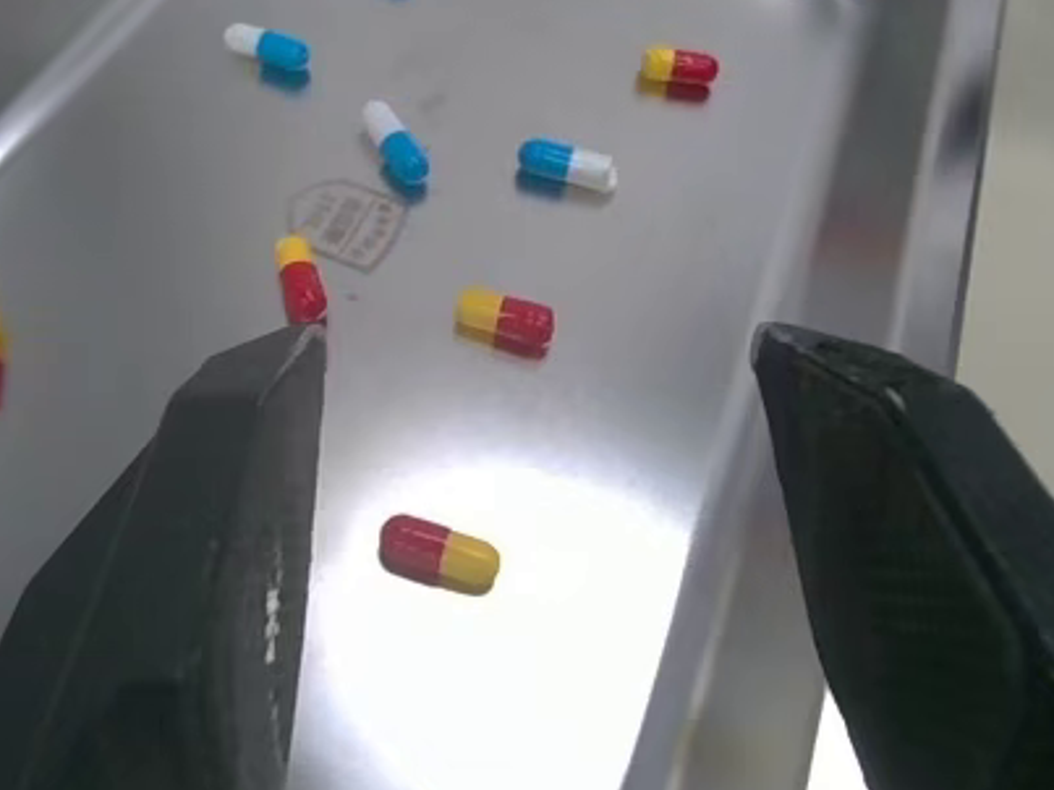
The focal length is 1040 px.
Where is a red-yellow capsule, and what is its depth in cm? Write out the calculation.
Pixel: (438, 553)
Edge pixels: (381, 537), (495, 575)
Size in the image = sqrt((495 - 381)^2 + (575 - 537)^2) = 120 px
True size: about 1.9 cm
Depth = focal length * true size / size in the image = 1040 * 1.9 / 120 = 16.5 cm
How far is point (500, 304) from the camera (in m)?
0.192
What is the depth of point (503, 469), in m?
0.177
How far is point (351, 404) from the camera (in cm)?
18.3
